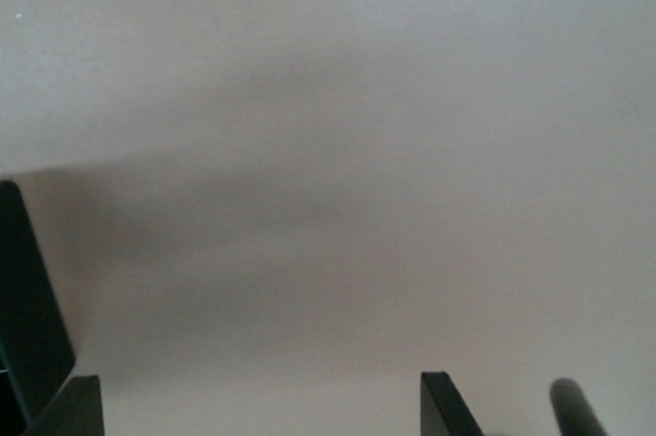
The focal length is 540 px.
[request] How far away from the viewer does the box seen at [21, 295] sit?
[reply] 50.2cm.
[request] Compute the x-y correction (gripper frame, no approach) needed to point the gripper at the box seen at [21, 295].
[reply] Left: 24.3cm; down: 8.2cm.
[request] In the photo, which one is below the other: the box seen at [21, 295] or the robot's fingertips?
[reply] The robot's fingertips.
